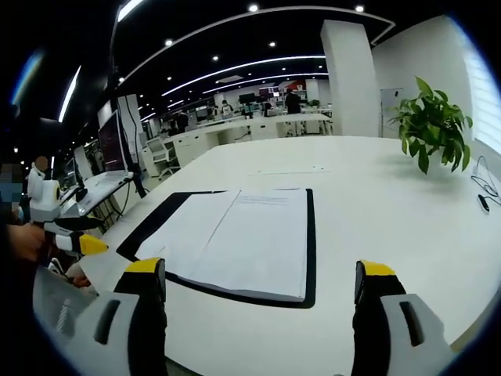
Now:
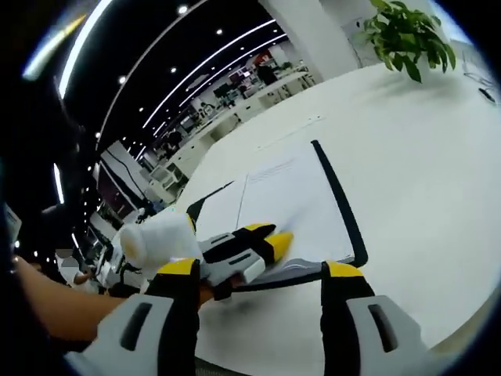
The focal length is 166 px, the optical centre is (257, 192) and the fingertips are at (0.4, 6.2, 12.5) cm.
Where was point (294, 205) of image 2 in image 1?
[269, 238]
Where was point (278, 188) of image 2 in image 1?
[261, 217]
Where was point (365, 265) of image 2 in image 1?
[310, 308]
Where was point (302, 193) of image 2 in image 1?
[280, 230]
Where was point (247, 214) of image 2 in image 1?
[226, 227]
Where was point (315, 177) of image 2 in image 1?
[297, 222]
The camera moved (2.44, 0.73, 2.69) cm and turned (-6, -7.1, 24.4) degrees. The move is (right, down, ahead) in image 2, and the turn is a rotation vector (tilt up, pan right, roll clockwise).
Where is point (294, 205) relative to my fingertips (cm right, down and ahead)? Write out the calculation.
Match in image 1: (269, 238)
Lens distortion: small
Corrected for the turn = (269, 238) rotated by (6, 7.1, -24.4) degrees = (303, 208)
Disparity in x = 303 − 294 = 9 px, too small to triangulate
Estimated depth ≈ 26.0 cm
Right of the camera ≈ 6.0 cm
Down from the camera ≈ 2.2 cm
From the fingertips = (right, down, depth) − fingertips = (6.0, 2.2, 26.0) − (0.4, 6.2, 12.5) = (5.6, -4.0, 13.5) cm
If I closed now, would that point be between the fingertips? no
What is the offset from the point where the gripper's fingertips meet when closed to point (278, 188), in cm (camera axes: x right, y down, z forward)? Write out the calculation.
Match in image 1: (261, 217)
Lens distortion: small
Corrected for the turn = (261, 217) rotated by (6, 7.1, -24.4) degrees = (287, 192)
Disparity in x = 287 − 278 = 9 px, too small to triangulate
Estimated depth ≈ 31.8 cm
Right of the camera = (x − centre x) × depth / focal length = (278 − 257) × 31.8 / 166 = 4.0 cm
Down from the camera = (y − centre y) × depth / focal length = (188 − 192) × 31.8 / 166 = -0.8 cm
From the fingertips = (right, down, depth) − fingertips = (4.0, -0.8, 31.8) − (0.4, 6.2, 12.5) = (3.6, -7.0, 19.3) cm
If I closed now, would that point be between the fingertips? no
